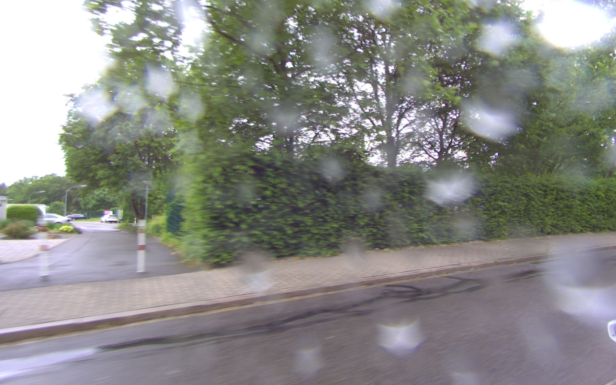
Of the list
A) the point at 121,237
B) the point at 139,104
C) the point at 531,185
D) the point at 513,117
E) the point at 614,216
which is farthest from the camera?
the point at 614,216

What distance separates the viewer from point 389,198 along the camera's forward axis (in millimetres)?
9102

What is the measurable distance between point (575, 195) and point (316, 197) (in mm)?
13387

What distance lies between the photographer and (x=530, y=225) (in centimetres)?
1251

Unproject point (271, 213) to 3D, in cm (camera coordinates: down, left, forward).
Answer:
(46, 84, 739)

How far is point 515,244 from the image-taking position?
10.0 metres

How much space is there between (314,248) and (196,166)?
3.24 meters

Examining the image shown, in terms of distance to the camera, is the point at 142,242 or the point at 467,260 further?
the point at 467,260

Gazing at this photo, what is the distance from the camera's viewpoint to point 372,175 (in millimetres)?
8824

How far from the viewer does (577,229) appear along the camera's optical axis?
14528mm

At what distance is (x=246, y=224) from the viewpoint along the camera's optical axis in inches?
279

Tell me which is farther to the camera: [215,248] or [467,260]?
[467,260]

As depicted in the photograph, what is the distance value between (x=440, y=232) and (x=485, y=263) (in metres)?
2.63

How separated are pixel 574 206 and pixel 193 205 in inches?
627

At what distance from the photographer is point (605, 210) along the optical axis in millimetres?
15973

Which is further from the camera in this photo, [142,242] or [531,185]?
[531,185]

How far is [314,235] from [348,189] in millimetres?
1511

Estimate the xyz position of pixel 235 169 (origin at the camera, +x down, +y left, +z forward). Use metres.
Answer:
(-0.48, 1.57, 7.04)

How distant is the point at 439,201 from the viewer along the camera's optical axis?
9998 millimetres

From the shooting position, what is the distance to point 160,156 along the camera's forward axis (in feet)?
79.5

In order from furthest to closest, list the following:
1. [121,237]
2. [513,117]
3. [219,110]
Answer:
[513,117]
[219,110]
[121,237]

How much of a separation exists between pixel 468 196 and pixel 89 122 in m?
25.6

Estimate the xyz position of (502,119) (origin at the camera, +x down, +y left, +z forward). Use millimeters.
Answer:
(-2970, -8253, 13711)
